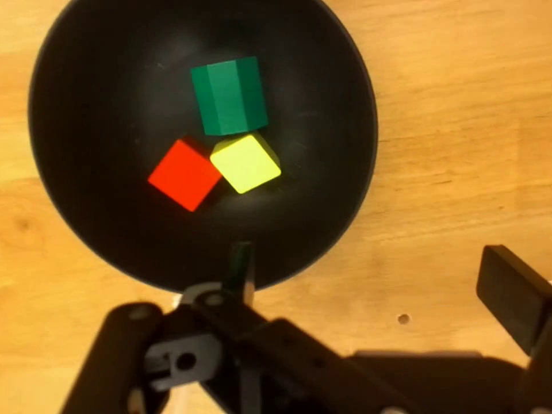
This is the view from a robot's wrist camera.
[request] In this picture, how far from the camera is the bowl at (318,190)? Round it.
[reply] Somewhere near 0.26 m.
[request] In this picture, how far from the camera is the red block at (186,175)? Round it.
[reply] Somewhere near 0.26 m.
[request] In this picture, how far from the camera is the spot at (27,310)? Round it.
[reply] Somewhere near 0.32 m.
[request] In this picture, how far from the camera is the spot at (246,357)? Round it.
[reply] Somewhere near 0.09 m.
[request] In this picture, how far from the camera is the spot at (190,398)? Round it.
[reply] Somewhere near 0.34 m.
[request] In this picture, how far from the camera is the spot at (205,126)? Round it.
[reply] Somewhere near 0.25 m.
